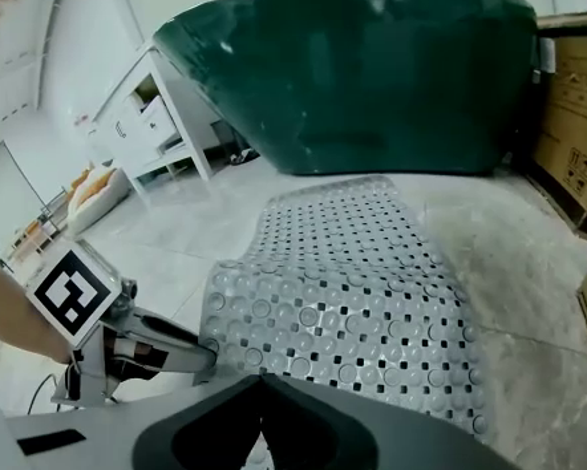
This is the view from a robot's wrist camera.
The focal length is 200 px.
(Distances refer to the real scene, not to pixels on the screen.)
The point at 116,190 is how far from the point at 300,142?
1.924 metres.
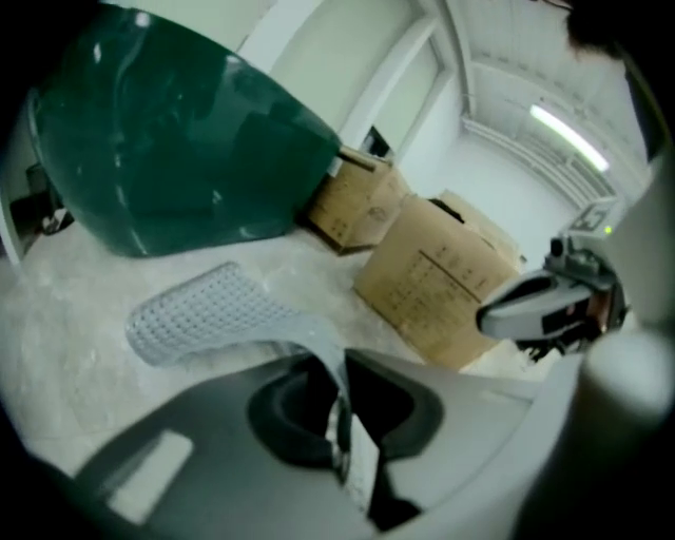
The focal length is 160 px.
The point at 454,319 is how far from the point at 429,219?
0.331 metres.
